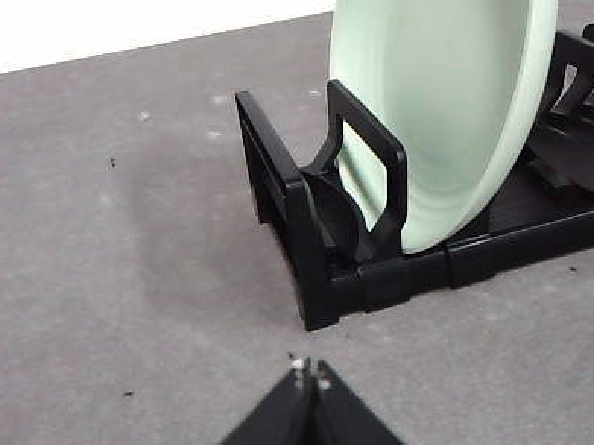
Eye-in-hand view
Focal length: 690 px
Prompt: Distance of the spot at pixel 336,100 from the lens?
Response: 38.2 cm

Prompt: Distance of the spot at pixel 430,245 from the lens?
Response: 31.4 cm

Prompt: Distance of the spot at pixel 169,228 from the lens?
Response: 42.2 cm

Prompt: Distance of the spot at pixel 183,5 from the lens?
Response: 74.3 cm

